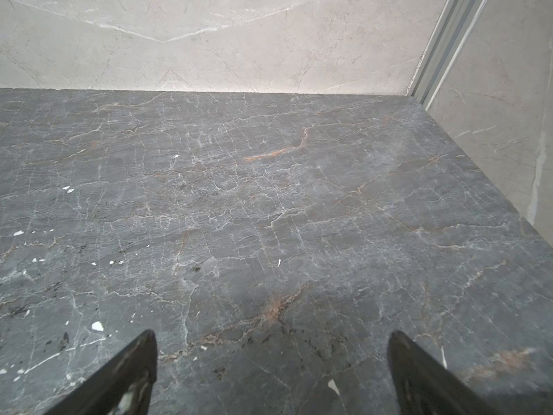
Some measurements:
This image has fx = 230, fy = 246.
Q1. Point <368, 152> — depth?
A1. 30.1 cm.

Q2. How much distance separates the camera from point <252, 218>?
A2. 22.4 cm.

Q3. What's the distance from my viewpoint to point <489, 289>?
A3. 19.3 cm.

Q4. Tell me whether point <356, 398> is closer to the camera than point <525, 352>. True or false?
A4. True.

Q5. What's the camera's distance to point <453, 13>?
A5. 35.4 cm.

